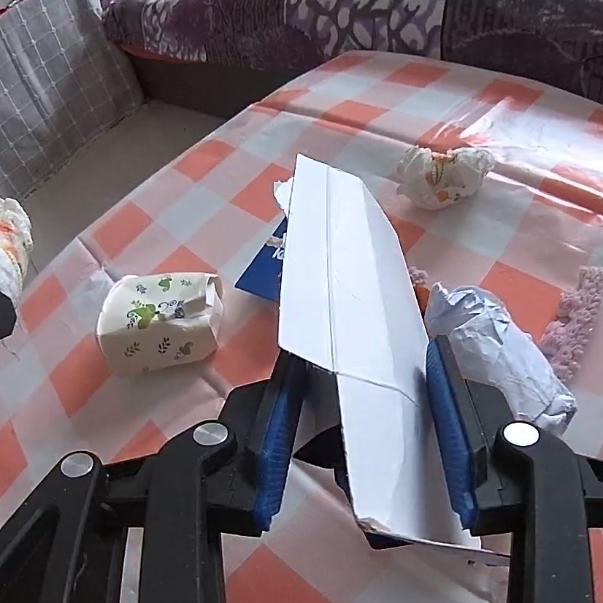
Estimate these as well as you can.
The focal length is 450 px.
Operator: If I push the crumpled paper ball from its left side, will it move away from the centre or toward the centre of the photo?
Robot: away from the centre
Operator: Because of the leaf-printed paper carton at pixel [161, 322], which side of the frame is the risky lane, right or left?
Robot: left
